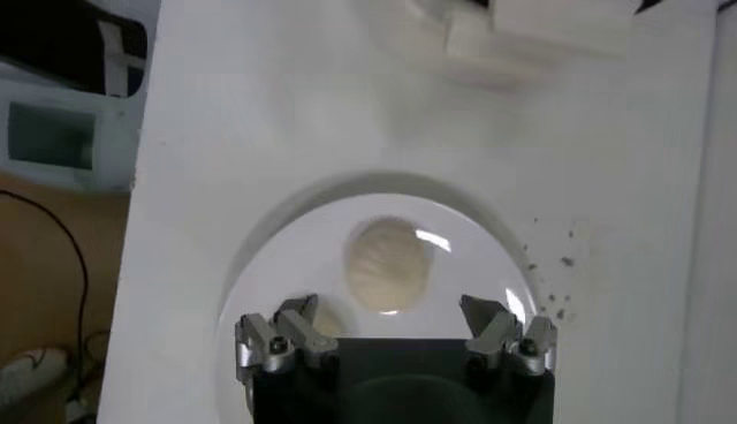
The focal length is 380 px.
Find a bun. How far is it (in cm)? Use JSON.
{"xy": [389, 265], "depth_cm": 33.8}
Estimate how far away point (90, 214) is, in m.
0.999
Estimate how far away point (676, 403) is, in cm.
41.9
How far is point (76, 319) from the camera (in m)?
1.002
